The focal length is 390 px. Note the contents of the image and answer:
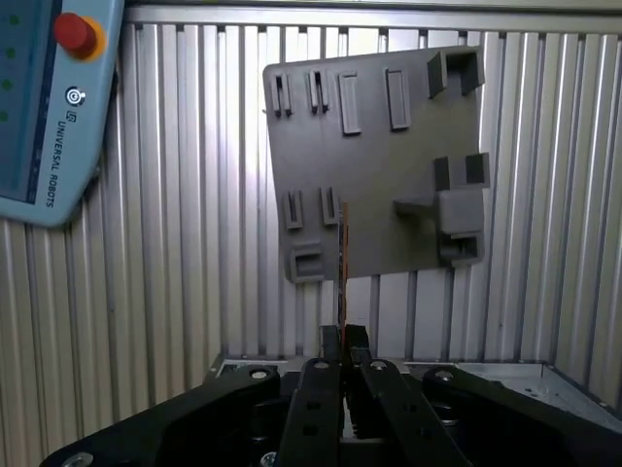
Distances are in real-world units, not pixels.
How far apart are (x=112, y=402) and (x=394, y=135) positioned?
0.407 meters

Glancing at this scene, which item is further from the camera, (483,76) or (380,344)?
(380,344)

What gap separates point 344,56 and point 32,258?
1.236 ft

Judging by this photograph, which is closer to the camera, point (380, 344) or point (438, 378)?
point (438, 378)

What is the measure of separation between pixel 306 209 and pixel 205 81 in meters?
0.159

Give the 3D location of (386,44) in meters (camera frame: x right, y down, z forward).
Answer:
(0.073, -0.190, 0.375)

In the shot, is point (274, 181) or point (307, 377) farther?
point (274, 181)

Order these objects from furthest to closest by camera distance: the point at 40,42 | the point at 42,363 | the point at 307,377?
the point at 42,363, the point at 40,42, the point at 307,377

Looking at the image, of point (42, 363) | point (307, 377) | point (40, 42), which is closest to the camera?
point (307, 377)

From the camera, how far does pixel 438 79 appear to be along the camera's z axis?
34.4 cm

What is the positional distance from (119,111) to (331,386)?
0.371 m

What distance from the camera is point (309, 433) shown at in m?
0.080

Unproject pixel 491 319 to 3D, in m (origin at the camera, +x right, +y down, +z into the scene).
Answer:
(0.191, 0.087, 0.407)

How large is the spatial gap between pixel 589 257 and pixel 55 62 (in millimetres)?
547

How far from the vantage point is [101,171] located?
379mm

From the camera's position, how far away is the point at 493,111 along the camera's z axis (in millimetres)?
383

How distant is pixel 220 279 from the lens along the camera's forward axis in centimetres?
39.5

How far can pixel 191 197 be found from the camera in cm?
38.4

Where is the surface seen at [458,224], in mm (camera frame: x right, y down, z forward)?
(95, -9, 249)

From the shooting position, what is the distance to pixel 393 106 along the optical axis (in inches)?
14.45

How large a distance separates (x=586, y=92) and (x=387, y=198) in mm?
227

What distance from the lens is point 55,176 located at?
1.131 ft

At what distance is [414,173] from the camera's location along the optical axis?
38.0cm
